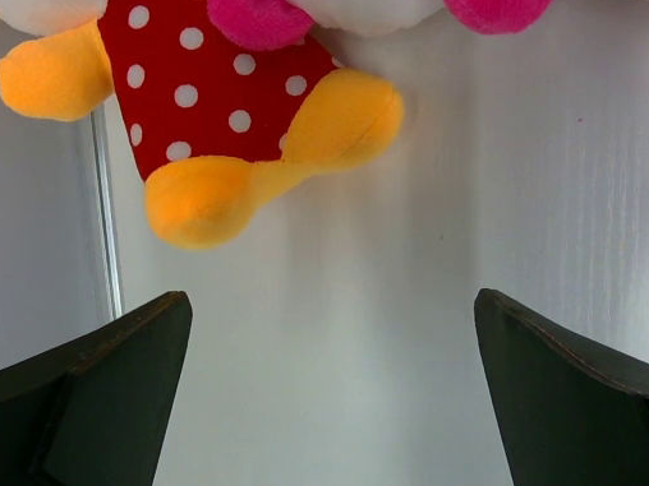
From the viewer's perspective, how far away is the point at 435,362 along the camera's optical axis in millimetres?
218

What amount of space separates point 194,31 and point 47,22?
0.186 feet

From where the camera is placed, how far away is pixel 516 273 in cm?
19.7

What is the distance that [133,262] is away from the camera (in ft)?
0.930

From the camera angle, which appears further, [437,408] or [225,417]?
[225,417]

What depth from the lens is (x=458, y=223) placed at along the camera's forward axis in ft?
0.666

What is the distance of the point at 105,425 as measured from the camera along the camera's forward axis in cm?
9.7

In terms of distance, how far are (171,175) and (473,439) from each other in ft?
0.546

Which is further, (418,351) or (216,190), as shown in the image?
(418,351)

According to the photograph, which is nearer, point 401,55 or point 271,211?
point 401,55

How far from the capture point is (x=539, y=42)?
0.179 meters

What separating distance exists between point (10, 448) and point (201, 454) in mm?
240

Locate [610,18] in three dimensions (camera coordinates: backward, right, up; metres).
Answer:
(-0.169, 0.098, 0.077)

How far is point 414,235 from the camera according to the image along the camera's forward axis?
0.211 metres

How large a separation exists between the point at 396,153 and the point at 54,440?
0.536 ft

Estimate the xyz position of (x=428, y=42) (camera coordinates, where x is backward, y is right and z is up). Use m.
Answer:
(-0.195, 0.041, 0.079)

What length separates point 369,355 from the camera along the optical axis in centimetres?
23.1

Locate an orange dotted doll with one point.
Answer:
(198, 73)
